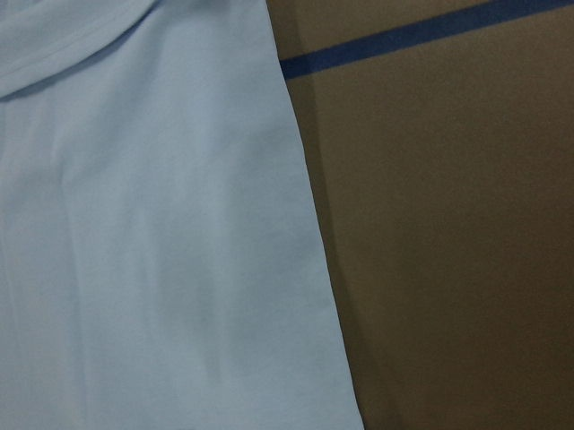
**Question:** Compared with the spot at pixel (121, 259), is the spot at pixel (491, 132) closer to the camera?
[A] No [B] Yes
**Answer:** [B] Yes

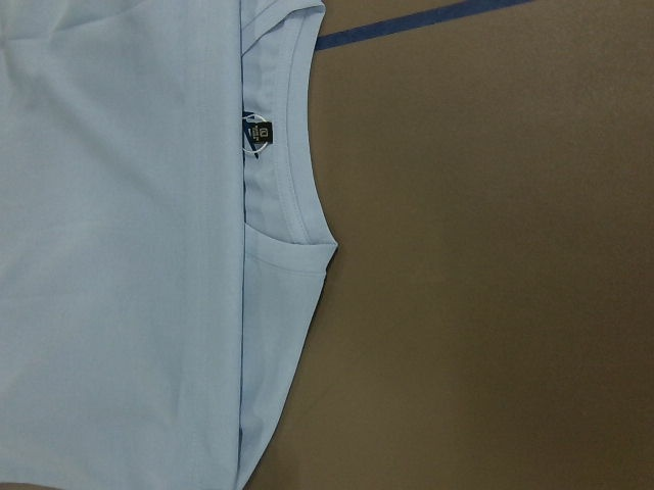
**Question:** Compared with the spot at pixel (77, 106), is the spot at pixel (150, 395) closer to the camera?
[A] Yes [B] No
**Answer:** [A] Yes

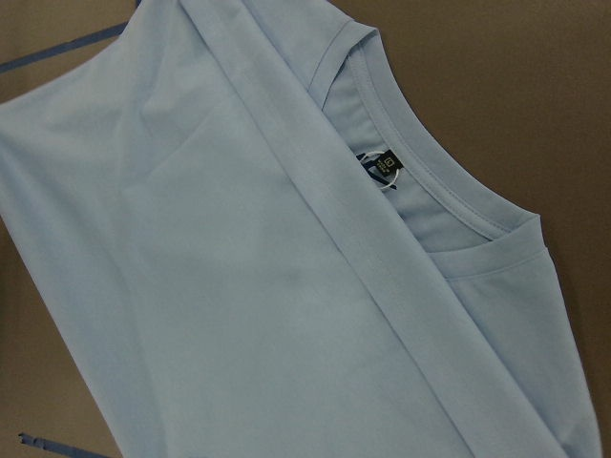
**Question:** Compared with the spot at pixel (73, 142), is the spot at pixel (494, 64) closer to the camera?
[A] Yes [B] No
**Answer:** [A] Yes

